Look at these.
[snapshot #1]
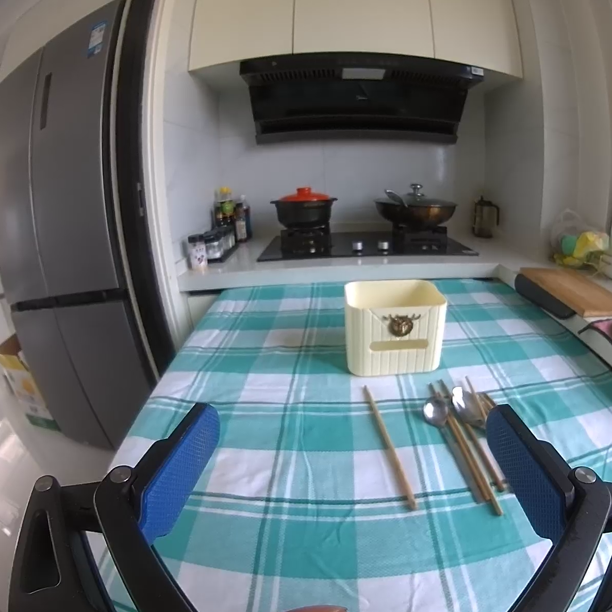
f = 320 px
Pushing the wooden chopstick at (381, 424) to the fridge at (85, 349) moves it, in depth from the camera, farther
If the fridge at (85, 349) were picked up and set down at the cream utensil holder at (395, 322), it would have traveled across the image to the right.
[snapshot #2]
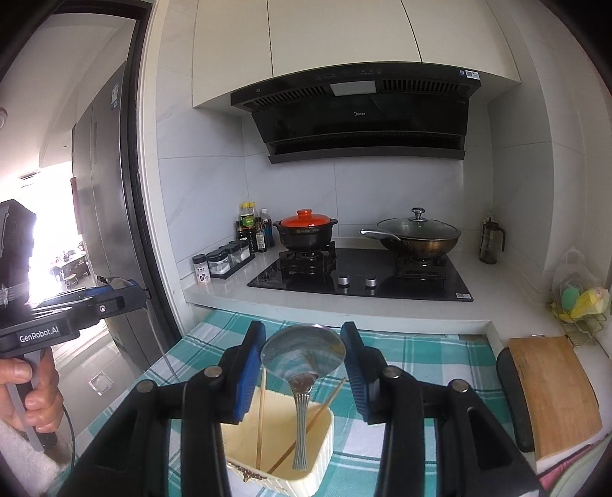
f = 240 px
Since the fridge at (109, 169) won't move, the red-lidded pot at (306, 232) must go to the left in the image to meet it.
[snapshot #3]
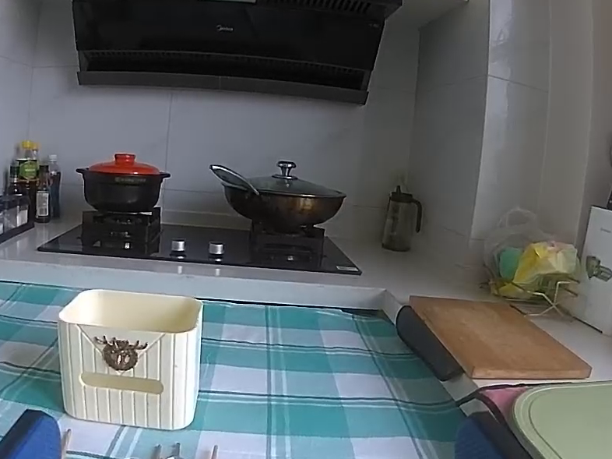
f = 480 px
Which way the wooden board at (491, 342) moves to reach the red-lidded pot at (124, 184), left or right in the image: left.
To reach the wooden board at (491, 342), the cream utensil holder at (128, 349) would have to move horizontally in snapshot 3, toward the right.
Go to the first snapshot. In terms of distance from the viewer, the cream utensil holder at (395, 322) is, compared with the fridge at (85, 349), closer.
